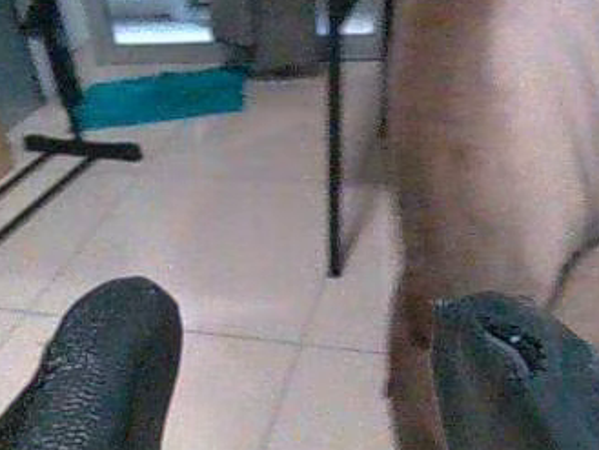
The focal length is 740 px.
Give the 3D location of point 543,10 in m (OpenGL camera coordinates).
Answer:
(0.222, 0.195, -0.700)

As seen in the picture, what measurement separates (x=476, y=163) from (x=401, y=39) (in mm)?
146

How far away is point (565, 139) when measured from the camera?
0.71 m

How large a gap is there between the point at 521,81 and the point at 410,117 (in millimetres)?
105

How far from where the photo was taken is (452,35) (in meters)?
0.66

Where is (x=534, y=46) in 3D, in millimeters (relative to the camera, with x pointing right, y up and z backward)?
(208, 158, -681)

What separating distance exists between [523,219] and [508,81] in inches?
4.63

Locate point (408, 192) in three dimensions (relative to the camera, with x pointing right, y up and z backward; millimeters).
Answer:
(92, 27, -636)

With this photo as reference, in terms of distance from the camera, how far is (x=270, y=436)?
1083 mm

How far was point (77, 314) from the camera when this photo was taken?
9.5 centimetres

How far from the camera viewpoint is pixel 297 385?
116.3 cm

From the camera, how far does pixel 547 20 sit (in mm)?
700

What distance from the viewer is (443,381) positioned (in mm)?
98

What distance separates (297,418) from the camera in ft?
3.64

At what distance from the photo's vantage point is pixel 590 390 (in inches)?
2.82

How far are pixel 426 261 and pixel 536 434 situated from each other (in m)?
0.58
